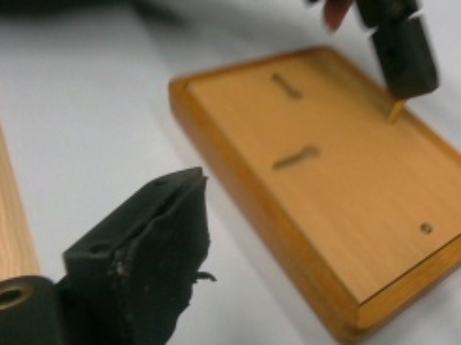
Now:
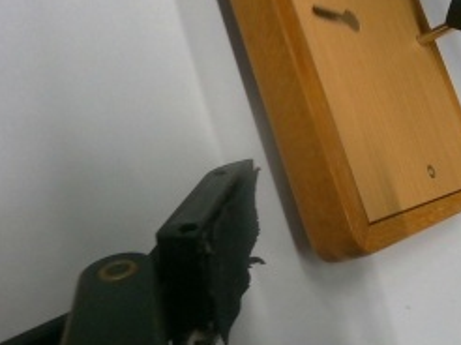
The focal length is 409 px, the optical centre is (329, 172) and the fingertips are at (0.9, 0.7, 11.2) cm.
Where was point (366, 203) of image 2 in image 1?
[353, 289]
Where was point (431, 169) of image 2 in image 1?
[427, 226]
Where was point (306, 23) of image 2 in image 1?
[270, 180]
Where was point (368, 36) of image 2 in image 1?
[331, 153]
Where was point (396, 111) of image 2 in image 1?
[374, 194]
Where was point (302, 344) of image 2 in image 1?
out of view
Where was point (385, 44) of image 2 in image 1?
[350, 148]
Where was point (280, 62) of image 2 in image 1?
[264, 219]
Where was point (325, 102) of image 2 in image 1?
[297, 230]
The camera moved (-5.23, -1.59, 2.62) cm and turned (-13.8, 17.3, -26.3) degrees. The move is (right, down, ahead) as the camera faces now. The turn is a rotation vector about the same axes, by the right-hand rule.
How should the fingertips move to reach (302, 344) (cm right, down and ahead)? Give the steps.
In image 1: out of view, so can't triangulate
Estimated depth ~ 13.4 cm
Right of the camera = (x - centre x) * depth / focal length = (302 - 329) * 13.4 / 409 = -0.9 cm
Down from the camera = (y - centre y) * depth / focal length = (344 - 172) * 13.4 / 409 = 5.6 cm
From the fingertips = (right, down, depth) - fingertips = (-0.9, 5.6, 13.4) - (0.9, 0.7, 11.2) = (-1.8, 4.9, 2.2) cm
Between the fingers? no
